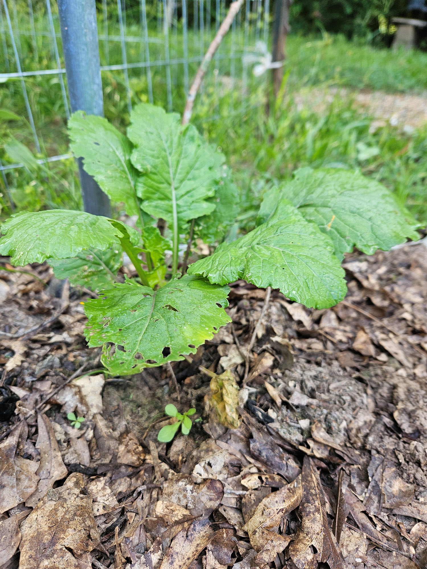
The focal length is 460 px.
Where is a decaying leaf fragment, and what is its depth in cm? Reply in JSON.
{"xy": [47, 461], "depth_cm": 32.7}
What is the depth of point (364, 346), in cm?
43.1
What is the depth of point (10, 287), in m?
0.464
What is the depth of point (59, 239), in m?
0.300
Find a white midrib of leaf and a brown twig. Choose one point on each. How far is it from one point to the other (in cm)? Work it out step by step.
White midrib of leaf: pixel (173, 209), depth ≈ 44.1 cm
Brown twig: pixel (255, 330), depth ≈ 40.4 cm
Gap in the image plane ≈ 13.6 cm
Depth gap = 44.1 - 40.4 = 3.7 cm
Straight-line distance = sqrt(gap in the image plane^2 + depth gap^2) = sqrt(13.6^2 + 3.7^2) = 14.1 cm
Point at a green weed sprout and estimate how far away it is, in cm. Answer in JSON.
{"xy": [175, 426], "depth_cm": 34.0}
